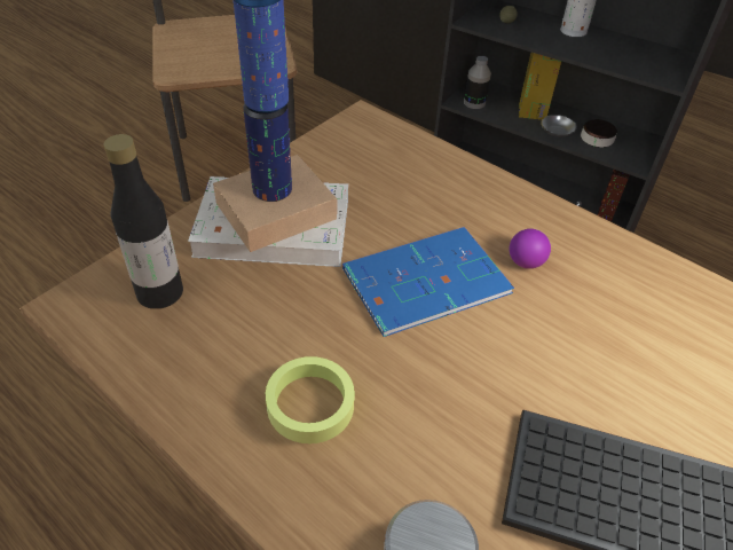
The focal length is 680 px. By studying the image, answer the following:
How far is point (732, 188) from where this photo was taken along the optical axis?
246.6 centimetres

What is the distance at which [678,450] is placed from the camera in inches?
28.87

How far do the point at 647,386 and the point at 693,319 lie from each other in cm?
13.3

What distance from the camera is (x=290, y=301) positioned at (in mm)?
857

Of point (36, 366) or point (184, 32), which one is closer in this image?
point (36, 366)

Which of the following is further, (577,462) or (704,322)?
(704,322)

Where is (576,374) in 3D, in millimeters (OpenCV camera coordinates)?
(242, 114, 797)

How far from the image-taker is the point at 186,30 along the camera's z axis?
7.305 feet

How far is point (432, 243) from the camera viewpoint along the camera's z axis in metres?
0.925

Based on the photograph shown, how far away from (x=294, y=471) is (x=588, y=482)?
11.55 inches

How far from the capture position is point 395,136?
1.112 metres

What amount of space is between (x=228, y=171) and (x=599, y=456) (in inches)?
77.93

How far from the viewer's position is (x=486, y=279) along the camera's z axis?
88.3 cm

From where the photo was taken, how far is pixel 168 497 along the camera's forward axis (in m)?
1.588

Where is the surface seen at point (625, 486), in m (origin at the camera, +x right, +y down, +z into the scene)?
(0.255, 0.208, 0.684)

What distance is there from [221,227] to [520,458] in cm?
47.7

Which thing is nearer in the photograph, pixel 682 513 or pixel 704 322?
pixel 682 513

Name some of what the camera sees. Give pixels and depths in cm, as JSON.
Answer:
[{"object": "bottle", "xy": [142, 228], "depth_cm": 74.5}, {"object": "book", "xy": [425, 281], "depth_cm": 87.6}, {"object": "box", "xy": [275, 215], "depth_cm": 86.7}, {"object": "can", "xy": [269, 154], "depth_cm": 82.6}]
